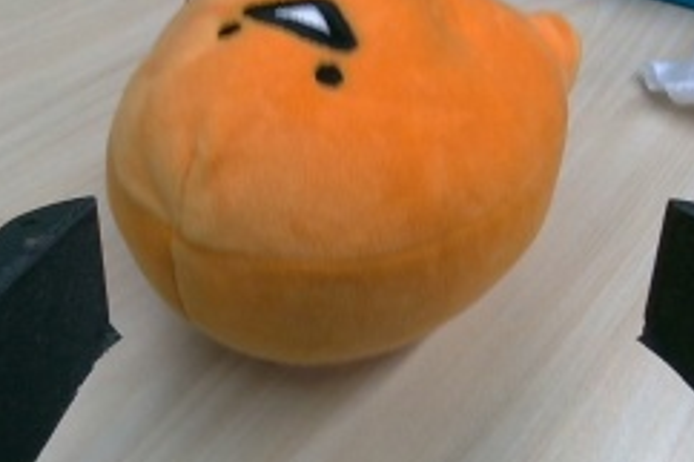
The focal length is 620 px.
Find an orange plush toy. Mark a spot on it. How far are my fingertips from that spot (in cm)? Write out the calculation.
Where the fingertips would meet: at (374, 225), depth ≈ 11.4 cm
Orange plush toy: at (339, 127), depth ≈ 12.7 cm
Ahead = object depth - fingertip depth = 12.7 - 11.4 = 1.3 cm
Right of the fingertips ≈ -0.6 cm
Down from the fingertips ≈ -1.9 cm
Distance = sqrt(ahead^2 + right^2 + down^2) = sqrt(1.3^2 + (-0.6)^2 + (-1.9)^2) = 2.4 cm
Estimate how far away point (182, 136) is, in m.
0.129
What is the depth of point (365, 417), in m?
0.188
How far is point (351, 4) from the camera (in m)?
0.142
